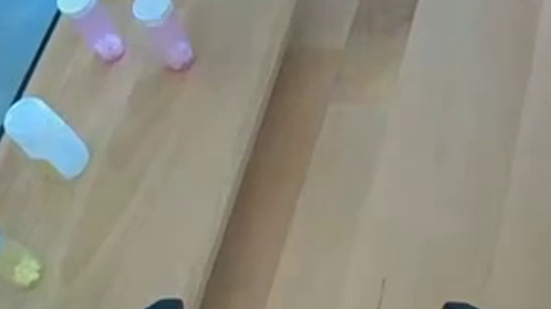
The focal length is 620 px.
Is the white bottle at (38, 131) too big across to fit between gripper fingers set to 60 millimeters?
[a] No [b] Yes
[a] No
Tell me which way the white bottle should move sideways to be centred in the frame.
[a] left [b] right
[b] right
